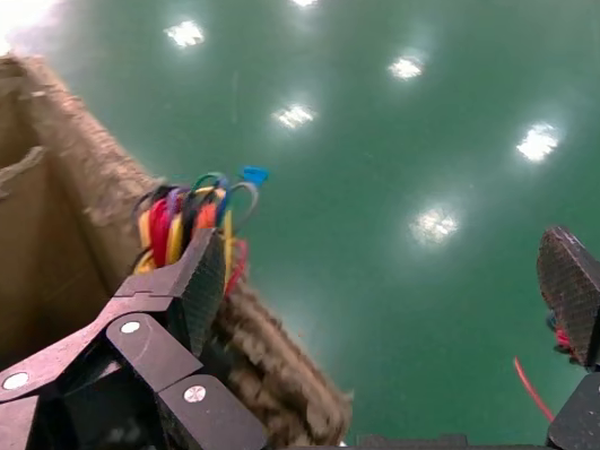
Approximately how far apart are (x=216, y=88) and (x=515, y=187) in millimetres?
1068

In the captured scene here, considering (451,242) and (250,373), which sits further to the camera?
(451,242)

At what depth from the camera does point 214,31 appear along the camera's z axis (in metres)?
1.945

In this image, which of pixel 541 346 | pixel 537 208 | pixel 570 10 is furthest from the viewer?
pixel 570 10

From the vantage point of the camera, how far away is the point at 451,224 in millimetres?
1441

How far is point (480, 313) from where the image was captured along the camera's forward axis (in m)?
1.253

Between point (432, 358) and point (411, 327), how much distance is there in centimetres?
9.1

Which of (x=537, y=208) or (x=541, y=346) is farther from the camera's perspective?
(x=537, y=208)

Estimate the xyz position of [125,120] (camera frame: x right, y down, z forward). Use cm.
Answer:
(-53.5, -32.5, 157.6)

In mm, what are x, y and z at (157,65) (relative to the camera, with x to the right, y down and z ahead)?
(-496, -563, 1771)

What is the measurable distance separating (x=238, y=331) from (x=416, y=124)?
64.73 inches

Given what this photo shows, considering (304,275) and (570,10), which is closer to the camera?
(304,275)

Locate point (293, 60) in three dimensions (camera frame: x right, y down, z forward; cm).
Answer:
(-2.3, -62.9, 188.2)

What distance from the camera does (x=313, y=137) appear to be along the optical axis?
1.620m

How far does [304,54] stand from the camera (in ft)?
6.272

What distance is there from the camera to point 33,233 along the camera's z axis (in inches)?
10.67

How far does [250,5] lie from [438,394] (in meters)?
1.737

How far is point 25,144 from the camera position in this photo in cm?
28.8

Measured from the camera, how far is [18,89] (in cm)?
27.2

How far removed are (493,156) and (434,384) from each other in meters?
0.889

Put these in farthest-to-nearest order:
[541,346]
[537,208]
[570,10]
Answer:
[570,10], [537,208], [541,346]

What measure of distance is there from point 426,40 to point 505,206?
962 millimetres

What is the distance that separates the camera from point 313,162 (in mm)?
1542
